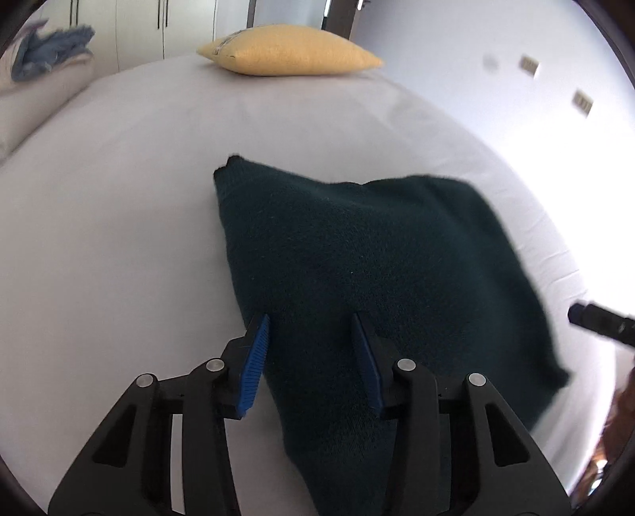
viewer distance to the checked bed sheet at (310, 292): no checked bed sheet visible
d(pixel (165, 123), the yellow pillow at (289, 52)): 304 millimeters
